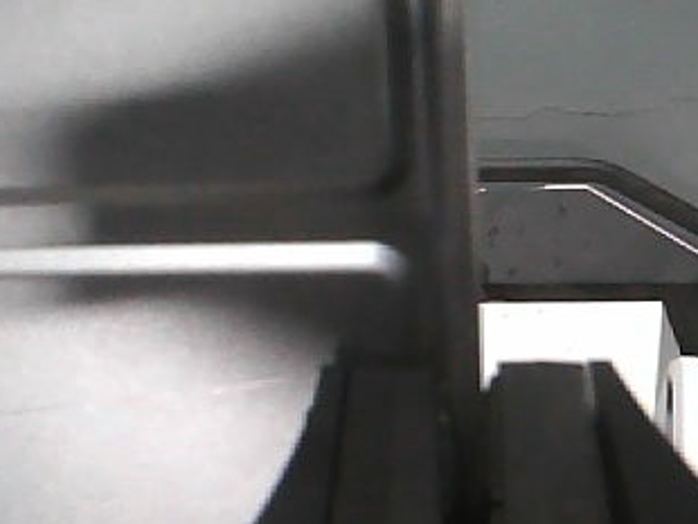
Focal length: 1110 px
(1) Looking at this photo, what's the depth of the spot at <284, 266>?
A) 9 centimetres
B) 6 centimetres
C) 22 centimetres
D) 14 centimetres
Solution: D
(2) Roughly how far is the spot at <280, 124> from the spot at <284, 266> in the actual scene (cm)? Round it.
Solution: 2 centimetres
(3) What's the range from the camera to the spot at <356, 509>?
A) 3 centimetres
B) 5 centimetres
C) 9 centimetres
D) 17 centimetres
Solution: C
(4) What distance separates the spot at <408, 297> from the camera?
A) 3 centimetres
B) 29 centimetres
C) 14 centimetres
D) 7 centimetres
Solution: C
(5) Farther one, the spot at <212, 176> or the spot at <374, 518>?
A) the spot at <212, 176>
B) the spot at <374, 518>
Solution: A
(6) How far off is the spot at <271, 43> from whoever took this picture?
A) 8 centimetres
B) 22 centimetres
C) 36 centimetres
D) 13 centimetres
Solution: D
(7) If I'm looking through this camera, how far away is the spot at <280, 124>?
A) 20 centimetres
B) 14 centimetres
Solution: B
